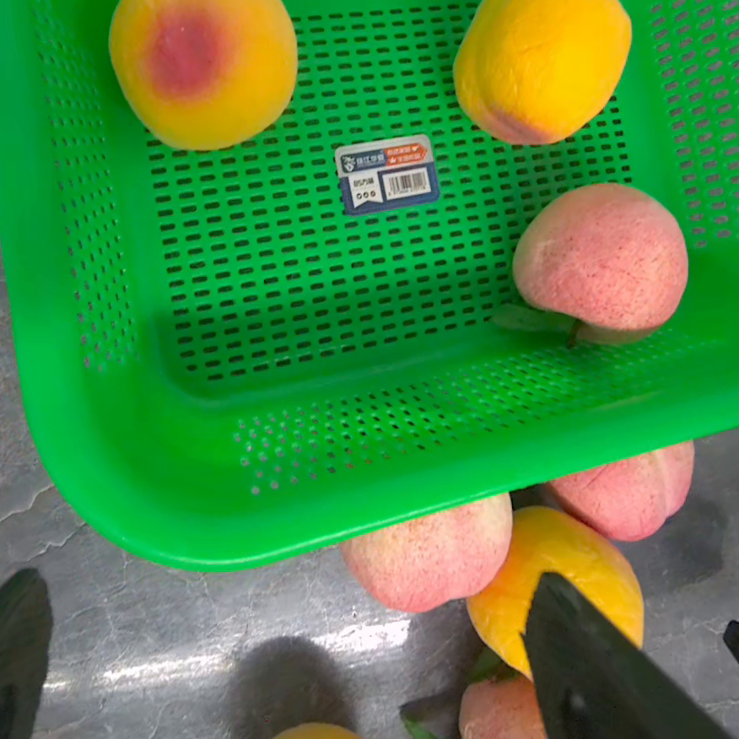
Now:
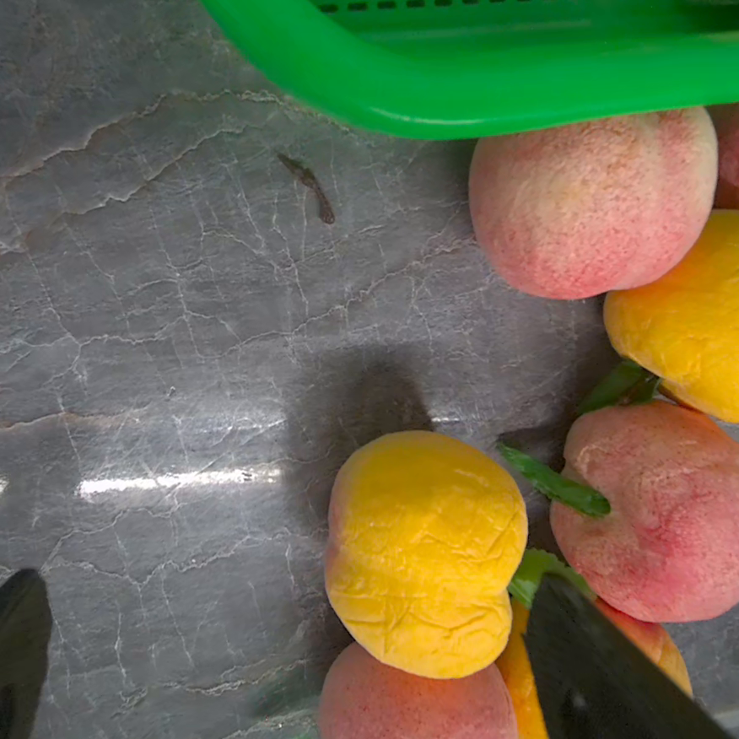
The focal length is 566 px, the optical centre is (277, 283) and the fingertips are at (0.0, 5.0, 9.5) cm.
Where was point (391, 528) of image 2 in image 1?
out of view
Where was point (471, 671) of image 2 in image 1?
out of view
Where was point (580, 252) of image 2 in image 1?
[404, 587]
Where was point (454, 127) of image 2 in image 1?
[264, 559]
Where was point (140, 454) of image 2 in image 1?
out of view
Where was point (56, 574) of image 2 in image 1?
out of view
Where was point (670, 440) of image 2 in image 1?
[525, 724]
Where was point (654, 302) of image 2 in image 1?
[489, 602]
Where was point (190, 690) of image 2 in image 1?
out of view
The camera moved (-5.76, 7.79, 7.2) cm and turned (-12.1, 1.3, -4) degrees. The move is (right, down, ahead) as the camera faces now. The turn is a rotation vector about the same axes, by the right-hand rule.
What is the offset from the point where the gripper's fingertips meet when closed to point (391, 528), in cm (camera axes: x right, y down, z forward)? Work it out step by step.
In image 1: out of view, so can't triangulate
Depth ≈ 18.6 cm
Right of the camera ≈ 3.7 cm
Down from the camera ≈ 7.6 cm
Offset = (right, down, depth) - fingertips = (3.7, 7.6, 18.6) - (0.0, 5.0, 9.5) = (3.7, 2.6, 9.1) cm
Would the fingertips close on that exact spot? no
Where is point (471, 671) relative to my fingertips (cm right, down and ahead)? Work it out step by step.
In image 1: out of view, so can't triangulate
Depth ≈ 18.6 cm
Right of the camera ≈ 6.3 cm
Down from the camera ≈ 12.0 cm
Offset = (right, down, depth) - fingertips = (6.3, 12.0, 18.6) - (0.0, 5.0, 9.5) = (6.3, 7.0, 9.1) cm
Would the fingertips close on that exact spot? no
